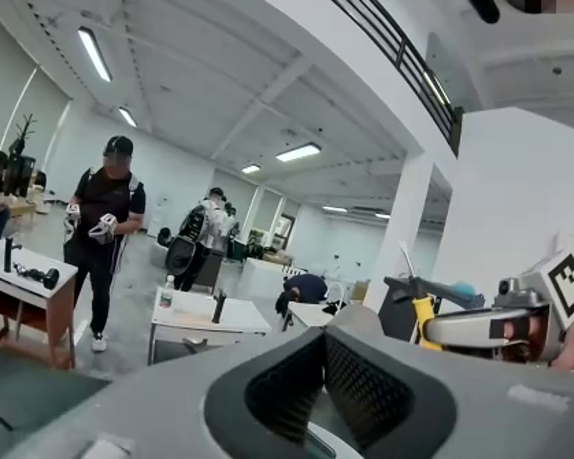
depth of the spot at pixel column 214, row 267 relative to the spot at pixel column 448, row 229, how much more
Answer in centimetres. 111
depth of the spot at pixel column 488, row 196 relative to the spot at pixel column 251, row 326, how much more
Answer in centimetres. 57
depth of the spot at pixel column 439, row 207 relative to the spot at pixel column 462, row 271, how much more
Answer in centimetres. 169
Can you tell how far the spot at pixel column 400, row 215 is from the camera (centimetres)? 187
